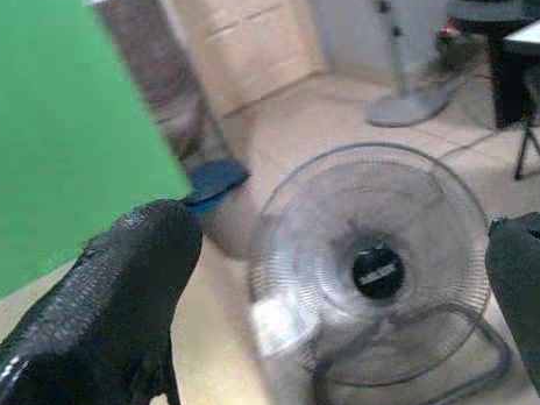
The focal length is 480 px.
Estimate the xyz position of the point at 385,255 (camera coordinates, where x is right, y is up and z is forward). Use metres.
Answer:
(0.190, -0.087, 0.765)

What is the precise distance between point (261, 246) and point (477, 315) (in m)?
0.406

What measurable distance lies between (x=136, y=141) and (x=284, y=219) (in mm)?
433

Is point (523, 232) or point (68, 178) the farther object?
point (68, 178)

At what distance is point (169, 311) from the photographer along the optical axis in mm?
88

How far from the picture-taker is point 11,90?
0.396m

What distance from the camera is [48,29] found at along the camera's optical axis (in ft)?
1.275

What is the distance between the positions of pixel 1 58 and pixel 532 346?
423 mm

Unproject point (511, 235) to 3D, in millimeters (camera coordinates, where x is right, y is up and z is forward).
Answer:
(46, -6, 87)

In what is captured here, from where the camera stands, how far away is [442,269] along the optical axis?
0.815m

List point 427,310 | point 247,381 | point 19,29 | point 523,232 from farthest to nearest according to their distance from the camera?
point 427,310 → point 19,29 → point 247,381 → point 523,232

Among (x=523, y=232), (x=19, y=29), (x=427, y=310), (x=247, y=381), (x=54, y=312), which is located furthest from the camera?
(x=427, y=310)

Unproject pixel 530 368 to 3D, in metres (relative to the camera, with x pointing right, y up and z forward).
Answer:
(0.048, -0.031, 0.084)

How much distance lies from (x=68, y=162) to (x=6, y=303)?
0.475 ft

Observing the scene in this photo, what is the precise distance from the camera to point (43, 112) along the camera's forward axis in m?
0.412

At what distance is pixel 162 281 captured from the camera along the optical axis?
83 mm

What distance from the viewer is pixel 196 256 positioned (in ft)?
0.338

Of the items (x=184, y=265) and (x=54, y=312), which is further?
(x=184, y=265)

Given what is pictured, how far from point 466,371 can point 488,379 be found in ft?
0.136

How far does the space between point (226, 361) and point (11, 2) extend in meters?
0.316

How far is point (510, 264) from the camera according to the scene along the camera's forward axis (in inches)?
3.48

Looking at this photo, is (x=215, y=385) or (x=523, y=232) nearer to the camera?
(x=523, y=232)

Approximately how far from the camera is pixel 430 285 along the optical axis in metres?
0.813
